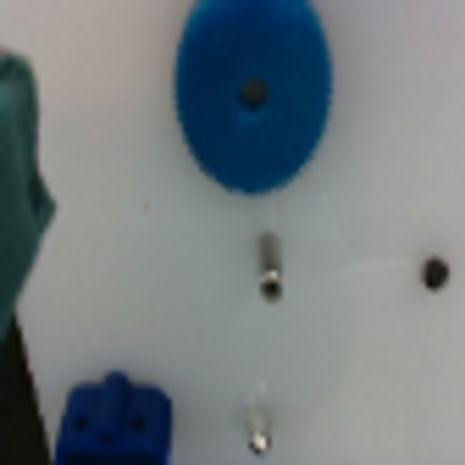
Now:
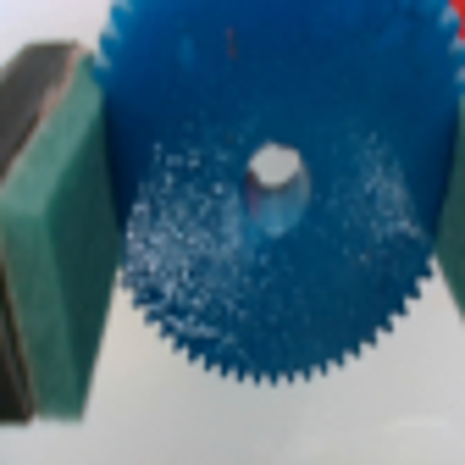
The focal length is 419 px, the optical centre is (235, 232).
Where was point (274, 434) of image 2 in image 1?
out of view
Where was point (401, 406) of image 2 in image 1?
out of view
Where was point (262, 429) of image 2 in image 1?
out of view
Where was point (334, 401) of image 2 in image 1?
out of view
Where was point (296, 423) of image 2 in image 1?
out of view
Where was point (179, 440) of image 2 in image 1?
out of view
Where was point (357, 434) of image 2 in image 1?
out of view
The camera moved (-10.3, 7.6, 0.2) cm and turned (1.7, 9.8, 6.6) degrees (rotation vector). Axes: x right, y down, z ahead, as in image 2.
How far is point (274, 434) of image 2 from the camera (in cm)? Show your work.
Match in image 1: out of view, so can't triangulate
Depth ≈ 31.6 cm
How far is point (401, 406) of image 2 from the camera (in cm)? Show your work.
Match in image 1: out of view, so can't triangulate
Depth ≈ 32.2 cm
